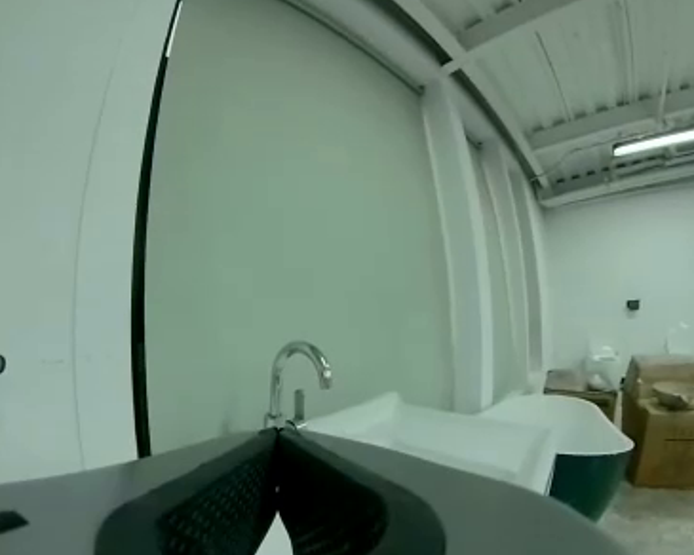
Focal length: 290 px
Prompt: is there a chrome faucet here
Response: yep

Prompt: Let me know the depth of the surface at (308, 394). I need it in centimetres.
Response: The depth is 84.6 cm.

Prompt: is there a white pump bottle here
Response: nope

